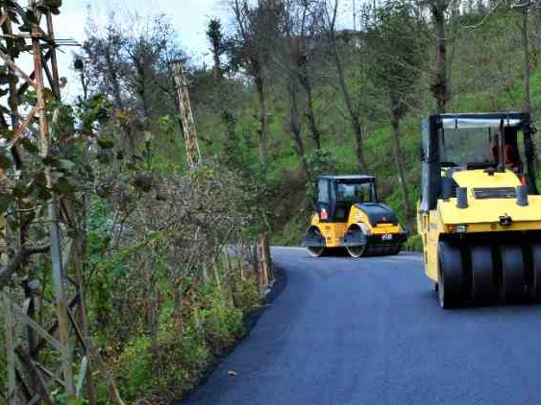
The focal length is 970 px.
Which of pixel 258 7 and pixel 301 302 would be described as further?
pixel 258 7

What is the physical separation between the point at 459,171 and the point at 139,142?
7407 millimetres

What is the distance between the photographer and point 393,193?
46714 mm

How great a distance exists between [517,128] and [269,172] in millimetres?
37066

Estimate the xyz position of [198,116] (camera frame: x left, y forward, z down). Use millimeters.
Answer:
(4244, 62190, -5222)

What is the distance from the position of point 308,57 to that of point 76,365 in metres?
46.6

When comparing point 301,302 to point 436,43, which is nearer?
point 301,302

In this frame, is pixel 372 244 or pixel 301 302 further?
pixel 372 244

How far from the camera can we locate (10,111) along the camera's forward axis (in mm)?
6444

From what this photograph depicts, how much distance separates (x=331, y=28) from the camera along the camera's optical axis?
51207 millimetres

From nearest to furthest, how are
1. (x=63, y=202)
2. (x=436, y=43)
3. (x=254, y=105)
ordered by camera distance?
(x=63, y=202), (x=436, y=43), (x=254, y=105)

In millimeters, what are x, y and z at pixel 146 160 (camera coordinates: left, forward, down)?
(1038, 8722, -346)

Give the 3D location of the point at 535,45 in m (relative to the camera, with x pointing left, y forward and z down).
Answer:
(-10.87, 39.32, -6.48)

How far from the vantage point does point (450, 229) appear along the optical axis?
13533 millimetres

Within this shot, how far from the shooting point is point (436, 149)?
1568 centimetres

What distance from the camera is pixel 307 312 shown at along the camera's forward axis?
15.7 m

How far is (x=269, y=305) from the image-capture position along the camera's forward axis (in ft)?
57.8

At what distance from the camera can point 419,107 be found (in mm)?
45328

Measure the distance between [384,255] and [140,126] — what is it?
25452 mm

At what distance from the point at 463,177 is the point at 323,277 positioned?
8912mm

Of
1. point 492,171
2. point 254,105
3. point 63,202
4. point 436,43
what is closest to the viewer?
point 63,202

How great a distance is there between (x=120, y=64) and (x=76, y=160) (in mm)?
42898

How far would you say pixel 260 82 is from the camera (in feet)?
178
